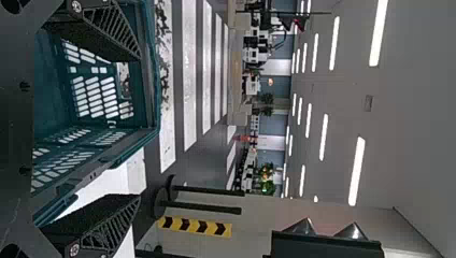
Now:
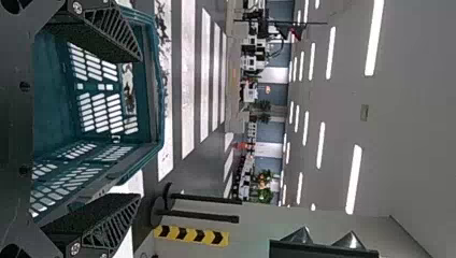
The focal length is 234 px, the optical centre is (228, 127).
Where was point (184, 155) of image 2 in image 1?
[186, 147]
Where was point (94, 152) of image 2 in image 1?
[87, 136]
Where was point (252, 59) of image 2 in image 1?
[254, 51]
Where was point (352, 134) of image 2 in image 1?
[356, 126]
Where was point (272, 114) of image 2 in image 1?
[275, 107]
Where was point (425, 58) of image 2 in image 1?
[432, 47]
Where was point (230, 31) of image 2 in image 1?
[232, 23]
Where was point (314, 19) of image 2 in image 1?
[317, 9]
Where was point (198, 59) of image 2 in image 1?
[199, 51]
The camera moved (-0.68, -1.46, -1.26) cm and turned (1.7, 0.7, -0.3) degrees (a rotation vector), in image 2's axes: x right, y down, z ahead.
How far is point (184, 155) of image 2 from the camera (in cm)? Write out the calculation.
Match in image 1: (186, 147)
Lens distortion: small
Without the rotation = (186, 147) rotated by (-1.7, -0.7, 0.3) degrees = (183, 154)
Disparity in x = 183 - 184 = -1 px, too small to triangulate
Depth ≈ 328.1 cm
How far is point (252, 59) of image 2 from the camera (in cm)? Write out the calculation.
Match in image 1: (254, 51)
Lens distortion: small
Without the rotation = (254, 51) rotated by (-1.7, -0.7, 0.3) degrees = (251, 59)
Disparity in x = 251 - 252 = -1 px, too small to triangulate
Depth ≈ 869.9 cm
